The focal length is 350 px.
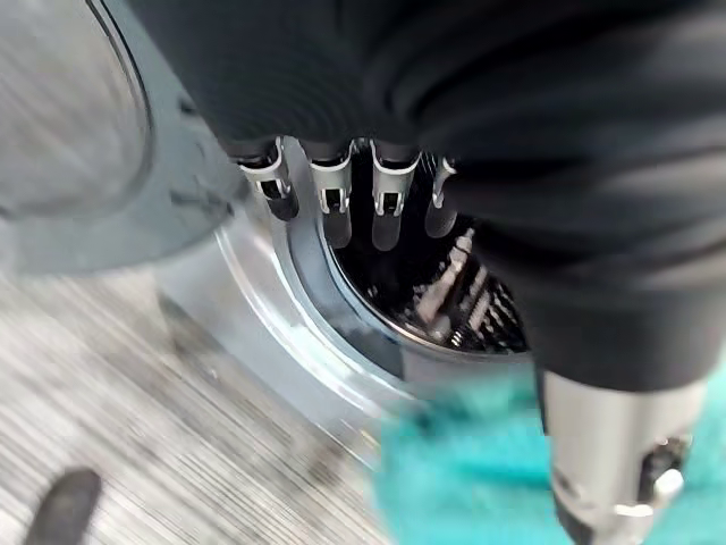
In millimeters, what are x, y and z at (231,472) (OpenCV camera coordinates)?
(-212, 274, 541)

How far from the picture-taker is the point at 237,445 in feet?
1.82

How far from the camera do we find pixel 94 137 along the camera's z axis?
0.24m

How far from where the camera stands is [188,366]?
1.821ft

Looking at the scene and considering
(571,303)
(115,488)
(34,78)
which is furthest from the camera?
(115,488)

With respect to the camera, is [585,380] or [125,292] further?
[125,292]

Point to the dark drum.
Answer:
(421, 283)

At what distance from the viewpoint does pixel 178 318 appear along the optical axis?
0.57 metres

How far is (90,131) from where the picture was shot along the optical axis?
0.23 metres

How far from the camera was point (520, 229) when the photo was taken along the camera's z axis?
61 millimetres

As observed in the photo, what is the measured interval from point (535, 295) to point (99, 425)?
603 mm

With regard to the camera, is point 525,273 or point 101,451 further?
point 101,451

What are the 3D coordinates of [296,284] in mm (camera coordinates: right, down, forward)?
(-74, -9, 352)

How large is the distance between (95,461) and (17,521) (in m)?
0.10

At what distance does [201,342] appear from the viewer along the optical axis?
574 mm

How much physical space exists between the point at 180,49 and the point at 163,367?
573mm

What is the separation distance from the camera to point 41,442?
1.468ft

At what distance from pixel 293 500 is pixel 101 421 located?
30.3cm
